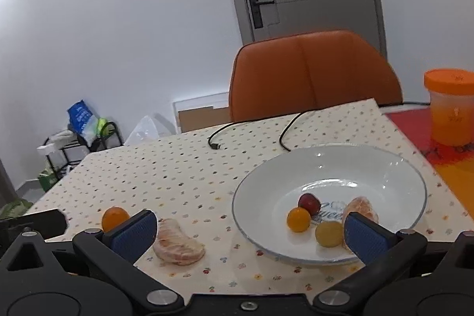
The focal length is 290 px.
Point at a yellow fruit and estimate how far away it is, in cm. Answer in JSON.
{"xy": [329, 234], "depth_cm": 25.1}
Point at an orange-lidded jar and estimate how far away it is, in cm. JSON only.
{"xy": [453, 107], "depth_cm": 35.4}
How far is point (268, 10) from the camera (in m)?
1.580
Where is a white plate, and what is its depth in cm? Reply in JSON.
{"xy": [390, 158], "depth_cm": 32.1}
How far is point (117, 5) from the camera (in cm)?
159.7
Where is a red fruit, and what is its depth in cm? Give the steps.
Pixel: (310, 203)
Opposite edges: (300, 196), (319, 211)
Apparent size = √((319 − 300)² + (211 − 196)²) = 24 px
Real size ≈ 2.6 cm
Distance from the camera = focal length × real size / apparent size = 290 × 2.6 / 24 = 31.4 cm
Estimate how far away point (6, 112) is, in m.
1.936
